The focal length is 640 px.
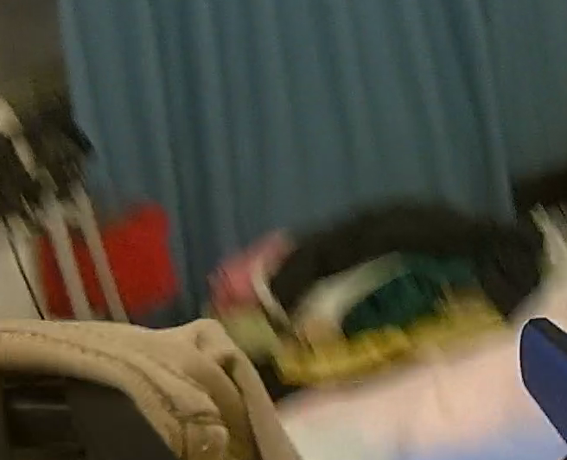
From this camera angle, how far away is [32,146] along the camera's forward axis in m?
1.220

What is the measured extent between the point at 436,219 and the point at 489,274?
0.168 metres

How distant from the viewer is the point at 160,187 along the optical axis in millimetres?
1682

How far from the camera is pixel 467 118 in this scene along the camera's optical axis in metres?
1.759

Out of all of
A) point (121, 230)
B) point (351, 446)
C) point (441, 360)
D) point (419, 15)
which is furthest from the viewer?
point (419, 15)

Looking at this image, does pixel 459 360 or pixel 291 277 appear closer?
pixel 459 360

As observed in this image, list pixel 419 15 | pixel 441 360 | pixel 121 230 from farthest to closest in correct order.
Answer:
pixel 419 15
pixel 121 230
pixel 441 360

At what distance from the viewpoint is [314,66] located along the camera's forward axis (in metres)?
1.702

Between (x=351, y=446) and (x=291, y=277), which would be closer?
(x=351, y=446)

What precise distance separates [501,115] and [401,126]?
30.7 cm

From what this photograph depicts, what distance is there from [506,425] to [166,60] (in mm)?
1365

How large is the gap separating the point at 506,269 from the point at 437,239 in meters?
0.166

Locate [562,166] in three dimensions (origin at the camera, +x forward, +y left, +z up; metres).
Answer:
(1.794, -0.835, 0.187)

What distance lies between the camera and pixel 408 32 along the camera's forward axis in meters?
1.698

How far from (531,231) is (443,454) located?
36.50 inches

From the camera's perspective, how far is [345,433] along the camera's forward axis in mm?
658

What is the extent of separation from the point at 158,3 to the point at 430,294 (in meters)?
1.038

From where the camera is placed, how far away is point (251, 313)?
4.915 ft

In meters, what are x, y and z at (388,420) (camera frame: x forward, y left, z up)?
(0.655, -0.107, -0.204)

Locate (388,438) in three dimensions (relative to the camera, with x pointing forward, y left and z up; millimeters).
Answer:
(623, -102, -214)

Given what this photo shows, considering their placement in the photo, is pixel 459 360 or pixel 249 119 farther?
pixel 249 119

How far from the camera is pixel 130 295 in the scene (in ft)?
4.521

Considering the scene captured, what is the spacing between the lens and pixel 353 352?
1300 millimetres
